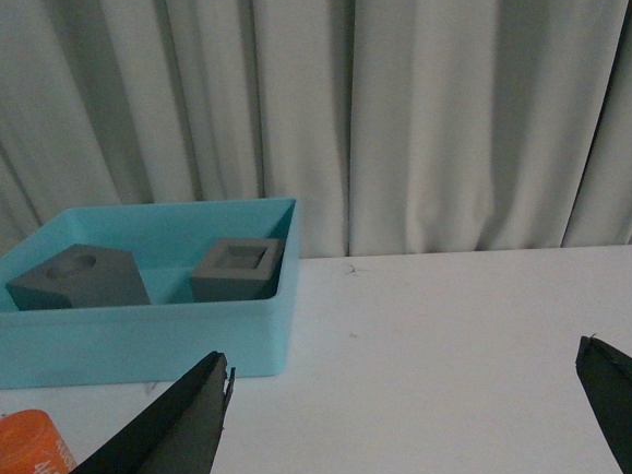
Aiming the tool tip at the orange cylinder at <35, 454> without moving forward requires 9 in left and 7 in down.
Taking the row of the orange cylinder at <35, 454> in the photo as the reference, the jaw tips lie above it.
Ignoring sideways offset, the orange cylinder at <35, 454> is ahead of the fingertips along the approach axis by 4 in.
